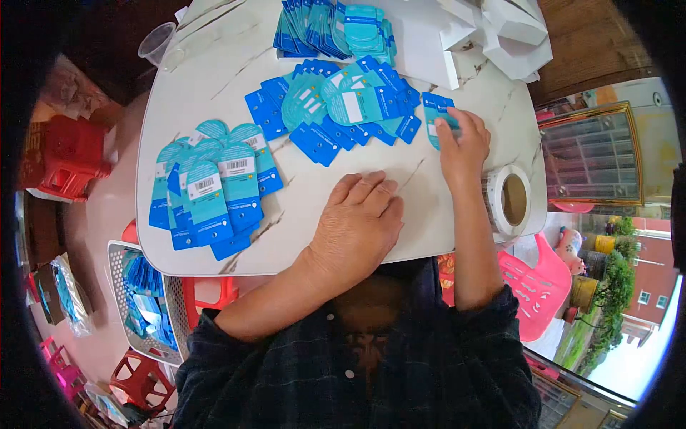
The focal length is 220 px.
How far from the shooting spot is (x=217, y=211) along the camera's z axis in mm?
209

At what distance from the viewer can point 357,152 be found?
0.26m

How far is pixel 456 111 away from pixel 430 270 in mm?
264

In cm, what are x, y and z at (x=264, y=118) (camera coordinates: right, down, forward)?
(-10.5, -11.9, 22.7)

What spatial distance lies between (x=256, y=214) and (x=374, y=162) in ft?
0.51

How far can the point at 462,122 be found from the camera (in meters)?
0.26

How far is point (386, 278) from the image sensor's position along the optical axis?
0.36 metres

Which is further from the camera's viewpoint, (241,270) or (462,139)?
(462,139)

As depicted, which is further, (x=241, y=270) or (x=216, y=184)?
(x=241, y=270)

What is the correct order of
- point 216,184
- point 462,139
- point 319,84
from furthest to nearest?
point 462,139 → point 319,84 → point 216,184

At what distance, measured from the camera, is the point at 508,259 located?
0.85 metres

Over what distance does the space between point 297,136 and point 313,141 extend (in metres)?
0.02

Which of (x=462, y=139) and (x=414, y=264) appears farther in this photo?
(x=414, y=264)

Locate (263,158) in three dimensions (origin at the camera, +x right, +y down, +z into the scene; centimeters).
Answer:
(-10.3, -6.9, 23.2)

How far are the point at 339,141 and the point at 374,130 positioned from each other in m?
0.05

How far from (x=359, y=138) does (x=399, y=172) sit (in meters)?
0.07

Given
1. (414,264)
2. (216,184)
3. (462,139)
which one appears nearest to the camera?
(216,184)

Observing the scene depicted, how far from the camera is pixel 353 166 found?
265 millimetres

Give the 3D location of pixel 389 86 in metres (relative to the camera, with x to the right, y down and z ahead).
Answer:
(0.049, -0.178, 0.254)

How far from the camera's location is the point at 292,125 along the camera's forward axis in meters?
0.23

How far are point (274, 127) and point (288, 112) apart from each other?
0.03 metres

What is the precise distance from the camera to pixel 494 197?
0.27 m

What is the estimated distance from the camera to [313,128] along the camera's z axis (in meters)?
0.24
